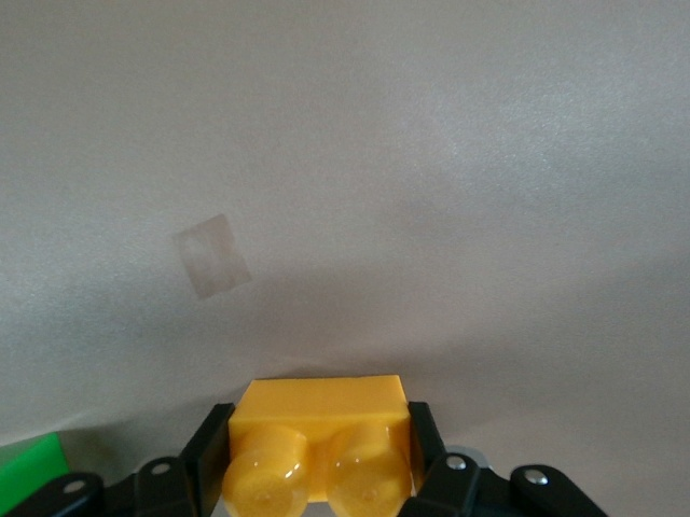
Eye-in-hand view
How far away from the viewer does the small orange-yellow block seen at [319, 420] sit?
14.0 cm.
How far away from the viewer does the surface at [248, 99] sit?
16.6 cm.
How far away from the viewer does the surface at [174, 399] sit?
17.6 cm.
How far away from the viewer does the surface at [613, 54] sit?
16.8 cm.
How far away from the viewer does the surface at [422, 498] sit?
9.1 cm.
